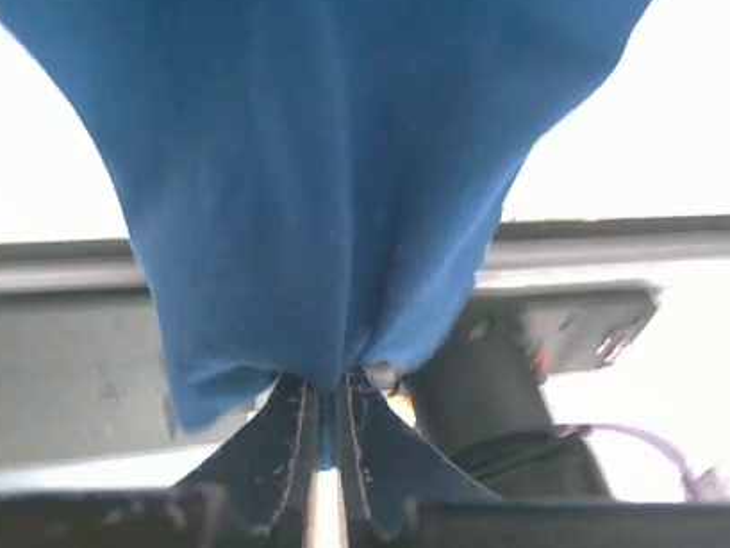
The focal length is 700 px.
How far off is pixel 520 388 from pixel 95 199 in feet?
0.649

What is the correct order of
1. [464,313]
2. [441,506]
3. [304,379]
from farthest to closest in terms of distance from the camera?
[464,313]
[304,379]
[441,506]

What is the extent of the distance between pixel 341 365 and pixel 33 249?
175mm

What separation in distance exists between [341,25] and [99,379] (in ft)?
0.690

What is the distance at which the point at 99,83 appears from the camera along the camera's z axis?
0.197m

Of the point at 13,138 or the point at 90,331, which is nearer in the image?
the point at 13,138

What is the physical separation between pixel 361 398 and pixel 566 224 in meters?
0.228

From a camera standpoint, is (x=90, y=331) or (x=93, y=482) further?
(x=93, y=482)

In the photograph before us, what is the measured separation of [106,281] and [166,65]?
0.112 m

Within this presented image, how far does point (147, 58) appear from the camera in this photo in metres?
0.191

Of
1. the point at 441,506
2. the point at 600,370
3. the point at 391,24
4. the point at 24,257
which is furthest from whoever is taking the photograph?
the point at 600,370

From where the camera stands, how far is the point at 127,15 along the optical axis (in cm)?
18.4

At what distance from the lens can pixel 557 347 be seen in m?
0.373

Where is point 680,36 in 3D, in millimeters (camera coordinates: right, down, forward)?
(110, -83, 245)

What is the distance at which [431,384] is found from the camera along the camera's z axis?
31.1 centimetres

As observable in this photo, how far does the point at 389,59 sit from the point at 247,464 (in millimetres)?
140

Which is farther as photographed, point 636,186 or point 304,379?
point 636,186

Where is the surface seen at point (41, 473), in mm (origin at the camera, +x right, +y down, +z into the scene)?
(-177, 109, 366)

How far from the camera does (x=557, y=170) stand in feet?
0.929

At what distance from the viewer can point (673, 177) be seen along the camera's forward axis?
0.307 meters

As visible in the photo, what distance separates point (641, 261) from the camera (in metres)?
0.335

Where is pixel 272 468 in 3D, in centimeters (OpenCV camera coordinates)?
(-1.1, 2.3, 8.2)

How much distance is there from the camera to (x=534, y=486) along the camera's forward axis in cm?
24.9
